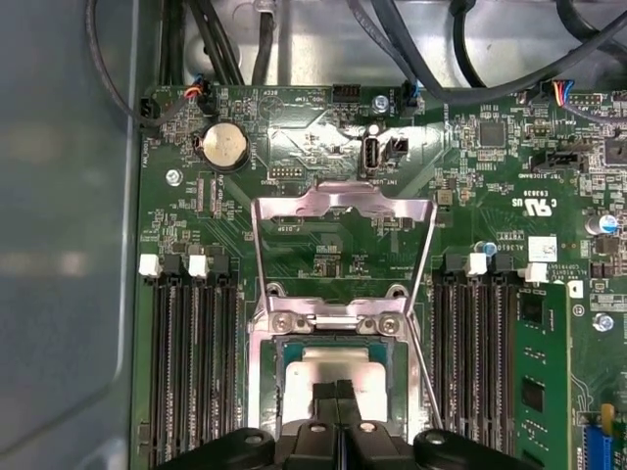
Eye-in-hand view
What is the distance between the point at 251,70 and the green motherboard seen at 323,156, measured point to point?
6.3 centimeters.
What is the distance between the point at 575,190 and the point at 364,270, measured point to point?
10.4 centimeters.
What is the distance between the point at 246,239 and the point at 53,455, measured point to point?
10.3 centimeters.
What is the distance between the point at 395,307 and the point at 498,337, measured point to point?
4.7 centimeters.
What's the camera depth reading for the point at 498,337?
16.8 centimeters.
